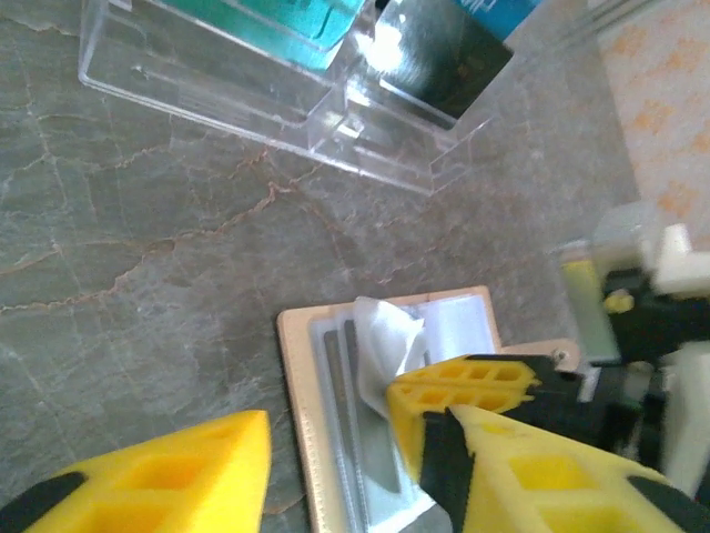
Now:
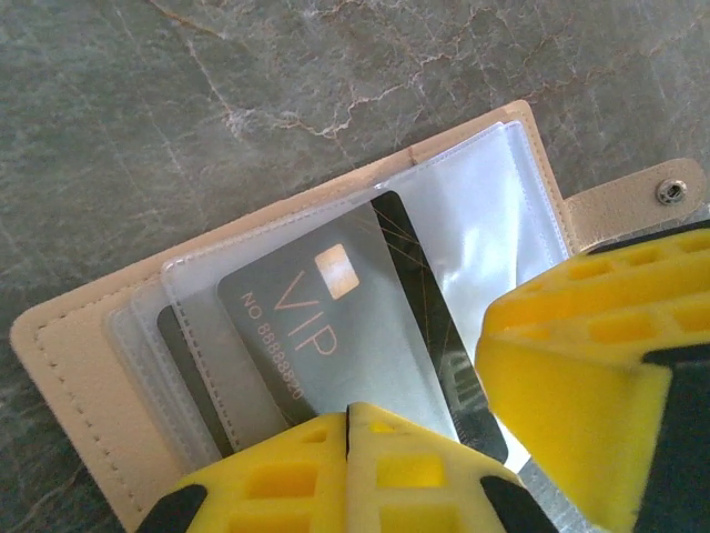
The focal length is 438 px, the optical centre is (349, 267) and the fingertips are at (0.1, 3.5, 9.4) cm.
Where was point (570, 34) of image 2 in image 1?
[502, 240]
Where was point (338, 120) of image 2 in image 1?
[387, 276]
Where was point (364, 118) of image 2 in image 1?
[398, 276]
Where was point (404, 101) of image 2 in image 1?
[417, 270]
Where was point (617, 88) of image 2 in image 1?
[528, 272]
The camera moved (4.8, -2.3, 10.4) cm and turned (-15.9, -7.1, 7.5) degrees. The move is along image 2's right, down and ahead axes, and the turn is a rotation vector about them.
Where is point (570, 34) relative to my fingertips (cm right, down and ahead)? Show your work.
In image 1: (502, 240)
Lens distortion: small
With the camera's turn undone = (502, 240) rotated by (15.9, 7.1, -7.5) degrees = (565, 81)
Disparity in y = 81 - 34 = 47 px
Pixels from centre = 81 - 267 = -186 px
Depth = (focal length * move down - pixels from centre * move ahead) / disparity = (438 * (-2.3) - (-186) * 10.4) / 47 = (-1007.4 - (-1934.4)) / 47 = 927 / 47 = 19.7 cm
Right of the camera = (x - centre x) * depth / focal length = (570 - 349) * 19.7 / 438 = 9.9 cm
Down from the camera = (y - centre y) * depth / focal length = (34 - 267) * 19.7 / 438 = -10.5 cm
Offset = (right, down, depth) - fingertips = (9.9, -10.5, 19.7) - (0.1, 3.5, 9.4) = (9.8, -14.0, 10.3) cm
Between the fingers? no
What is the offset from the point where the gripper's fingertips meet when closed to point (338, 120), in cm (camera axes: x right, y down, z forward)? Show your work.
In image 1: (387, 276)
Lens distortion: small
With the camera's turn undone = (387, 276) rotated by (15.9, 7.1, -7.5) degrees = (438, 142)
Disparity in x = 438 - 338 = 100 px
Pixels from centre = 438 - 349 = 89 px
Depth = (focal length * move right - pixels from centre * move ahead) / disparity = (438 * 4.8 - 89 * 10.4) / 100 = (2102.4 - 925.6) / 100 = 1176.8 / 100 = 11.8 cm
Right of the camera = (x - centre x) * depth / focal length = (338 - 349) * 11.8 / 438 = -0.3 cm
Down from the camera = (y - centre y) * depth / focal length = (120 - 267) * 11.8 / 438 = -4.0 cm
Offset = (right, down, depth) - fingertips = (-0.3, -4.0, 11.8) - (0.1, 3.5, 9.4) = (-0.4, -7.5, 2.4) cm
Between the fingers? no
